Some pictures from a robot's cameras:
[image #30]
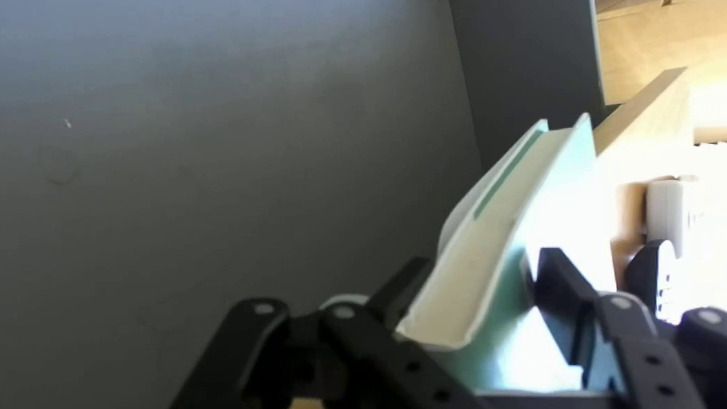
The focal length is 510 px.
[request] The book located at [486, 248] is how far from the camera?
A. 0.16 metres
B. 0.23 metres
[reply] A. 0.16 metres
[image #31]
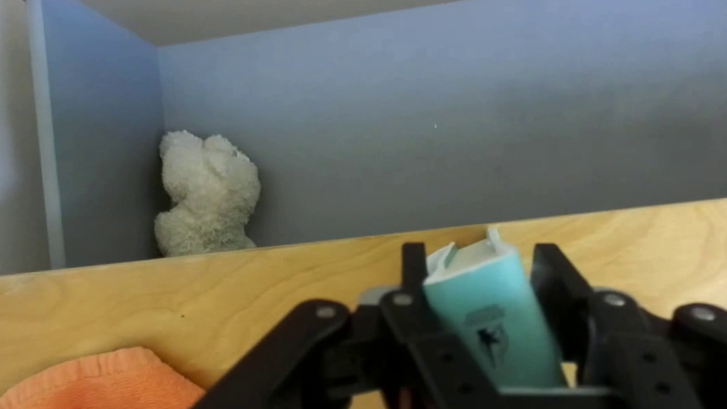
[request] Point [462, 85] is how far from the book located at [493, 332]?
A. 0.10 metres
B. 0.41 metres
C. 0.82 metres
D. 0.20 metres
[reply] B. 0.41 metres
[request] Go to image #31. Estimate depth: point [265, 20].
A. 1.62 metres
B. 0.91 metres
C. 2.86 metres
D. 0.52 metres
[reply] D. 0.52 metres
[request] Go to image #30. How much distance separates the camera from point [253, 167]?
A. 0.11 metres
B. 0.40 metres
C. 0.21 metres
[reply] B. 0.40 metres
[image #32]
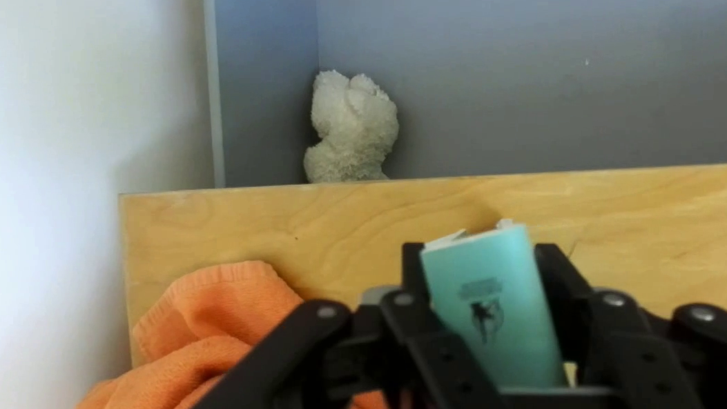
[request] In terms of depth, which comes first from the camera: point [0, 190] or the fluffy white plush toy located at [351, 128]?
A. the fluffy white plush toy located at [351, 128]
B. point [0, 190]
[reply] B. point [0, 190]
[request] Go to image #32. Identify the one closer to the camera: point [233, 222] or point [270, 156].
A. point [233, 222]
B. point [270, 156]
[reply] A. point [233, 222]
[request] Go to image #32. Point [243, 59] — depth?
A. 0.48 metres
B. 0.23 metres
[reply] A. 0.48 metres
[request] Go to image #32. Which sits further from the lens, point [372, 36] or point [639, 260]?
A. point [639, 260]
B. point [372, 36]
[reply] B. point [372, 36]
